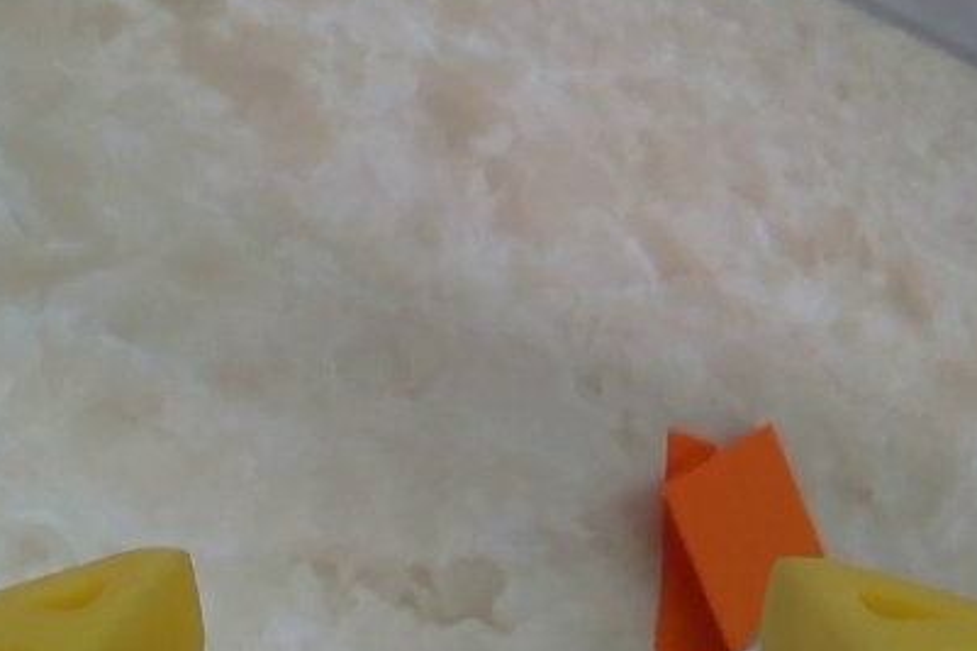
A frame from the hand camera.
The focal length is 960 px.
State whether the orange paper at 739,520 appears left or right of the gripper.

right

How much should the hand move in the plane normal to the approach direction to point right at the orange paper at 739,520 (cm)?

10.0 cm right, 18.8 cm down

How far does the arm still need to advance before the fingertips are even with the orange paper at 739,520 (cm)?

around 22.2 cm

